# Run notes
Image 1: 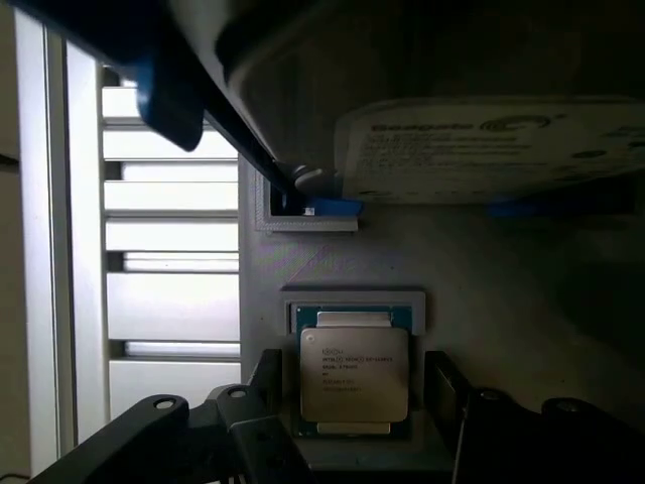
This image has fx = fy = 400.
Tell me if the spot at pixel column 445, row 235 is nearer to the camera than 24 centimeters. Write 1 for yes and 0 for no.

1

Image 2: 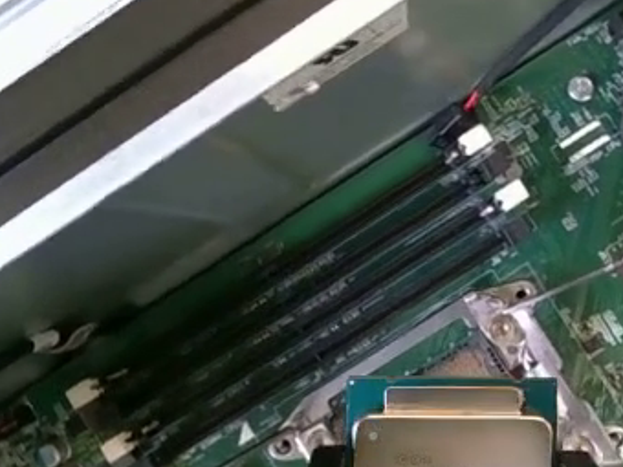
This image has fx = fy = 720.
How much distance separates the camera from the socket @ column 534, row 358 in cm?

Roughly 22.2 centimeters from the viewpoint.

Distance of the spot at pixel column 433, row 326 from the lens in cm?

The spot at pixel column 433, row 326 sits about 23.4 centimeters away.

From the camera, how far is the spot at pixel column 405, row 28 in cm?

The spot at pixel column 405, row 28 sits about 14.0 centimeters away.

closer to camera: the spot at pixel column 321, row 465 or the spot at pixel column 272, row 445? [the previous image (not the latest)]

The closer one is the spot at pixel column 272, row 445.

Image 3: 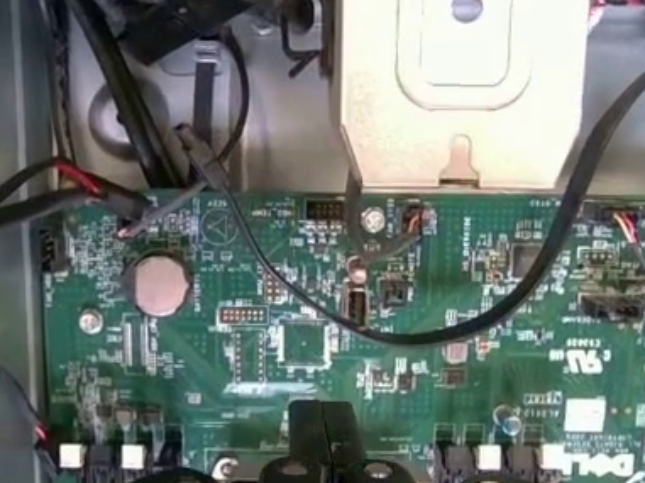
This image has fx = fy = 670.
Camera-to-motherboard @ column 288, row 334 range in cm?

That's 22.8 centimeters.

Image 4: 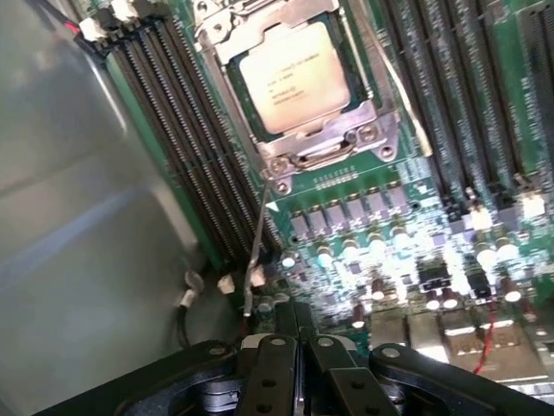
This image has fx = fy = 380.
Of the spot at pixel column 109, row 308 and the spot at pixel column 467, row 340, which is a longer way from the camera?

It would be the spot at pixel column 467, row 340.

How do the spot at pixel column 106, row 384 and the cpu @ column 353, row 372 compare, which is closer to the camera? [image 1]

That would be the cpu @ column 353, row 372.

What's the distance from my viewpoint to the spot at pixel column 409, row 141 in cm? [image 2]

The camera is 24.0 centimeters from the spot at pixel column 409, row 141.

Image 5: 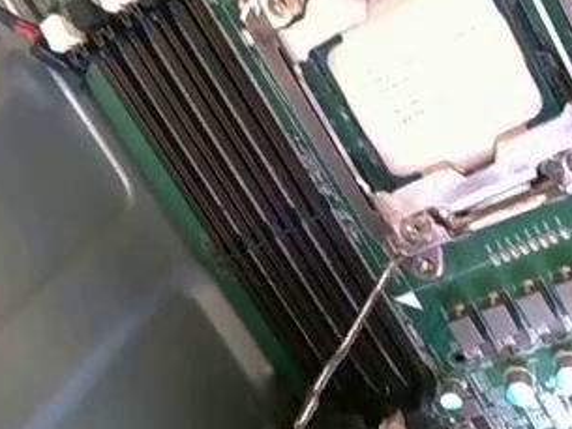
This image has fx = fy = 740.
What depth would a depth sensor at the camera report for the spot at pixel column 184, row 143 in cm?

Its depth is about 21.6 centimeters.

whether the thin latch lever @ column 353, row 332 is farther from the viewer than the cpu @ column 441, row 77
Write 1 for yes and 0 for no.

1

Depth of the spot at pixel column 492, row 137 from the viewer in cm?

About 18.5 centimeters.

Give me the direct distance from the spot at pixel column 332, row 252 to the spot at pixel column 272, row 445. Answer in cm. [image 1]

The distance is about 9.3 centimeters.

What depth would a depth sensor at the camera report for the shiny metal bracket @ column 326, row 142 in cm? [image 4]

That's 18.1 centimeters.

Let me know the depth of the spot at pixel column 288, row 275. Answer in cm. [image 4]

About 22.9 centimeters from the camera.

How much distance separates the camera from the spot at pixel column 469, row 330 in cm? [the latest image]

Roughly 21.0 centimeters.

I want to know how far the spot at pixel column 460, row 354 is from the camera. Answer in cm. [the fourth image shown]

Close to 20.1 centimeters.

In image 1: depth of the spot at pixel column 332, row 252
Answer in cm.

Looks like 16.1 centimeters.

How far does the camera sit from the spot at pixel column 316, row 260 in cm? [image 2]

About 24.3 centimeters.

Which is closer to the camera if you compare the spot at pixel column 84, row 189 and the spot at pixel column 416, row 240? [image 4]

The spot at pixel column 84, row 189 is closer to the camera.

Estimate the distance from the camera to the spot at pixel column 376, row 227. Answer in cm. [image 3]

It's about 22.2 centimeters away.

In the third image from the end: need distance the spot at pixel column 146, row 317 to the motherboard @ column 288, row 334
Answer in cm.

roughly 4.9 centimeters

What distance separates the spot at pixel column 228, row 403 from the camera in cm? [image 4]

It's 10.0 centimeters away.

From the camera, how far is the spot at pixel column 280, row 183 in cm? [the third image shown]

Around 23.2 centimeters.

